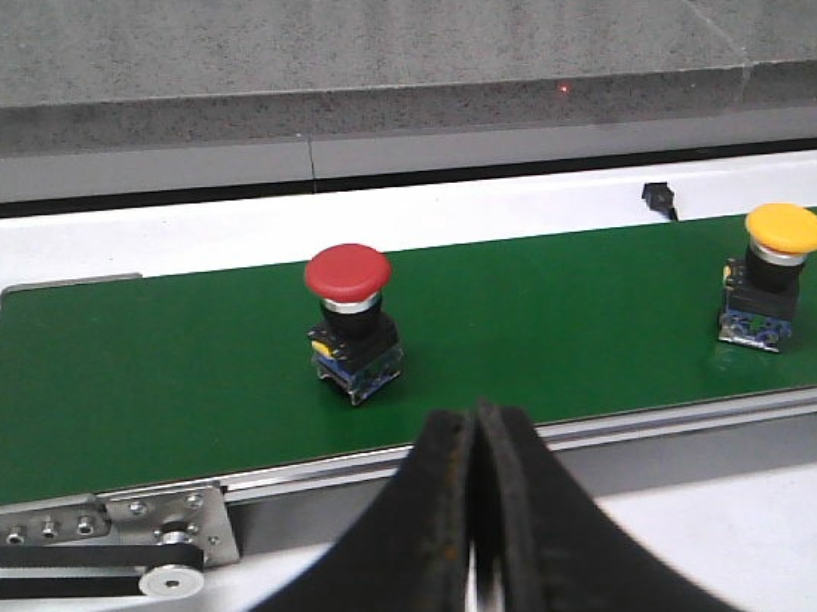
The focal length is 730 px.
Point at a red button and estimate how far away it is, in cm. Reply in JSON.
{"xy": [348, 271], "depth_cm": 33.1}
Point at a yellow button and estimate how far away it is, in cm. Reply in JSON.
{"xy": [782, 226], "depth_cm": 37.3}
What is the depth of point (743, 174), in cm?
66.4
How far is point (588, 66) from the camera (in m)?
0.601
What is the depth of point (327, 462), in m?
0.342
